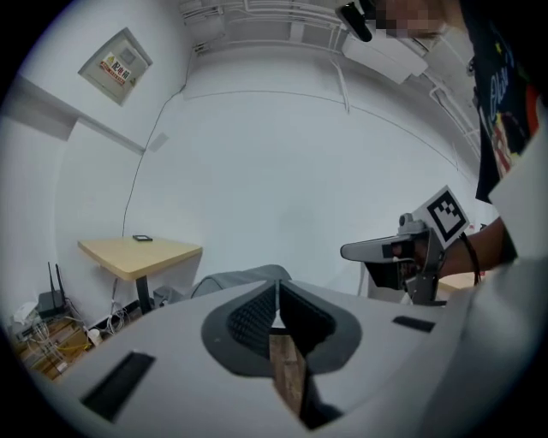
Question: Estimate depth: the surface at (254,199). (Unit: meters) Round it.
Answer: 0.89 m

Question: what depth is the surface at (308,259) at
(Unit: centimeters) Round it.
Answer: 89 cm

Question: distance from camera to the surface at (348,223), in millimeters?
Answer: 900 mm

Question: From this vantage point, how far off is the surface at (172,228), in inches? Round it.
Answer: 34 in

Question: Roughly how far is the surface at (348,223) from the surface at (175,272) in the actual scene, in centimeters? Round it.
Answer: 144 cm

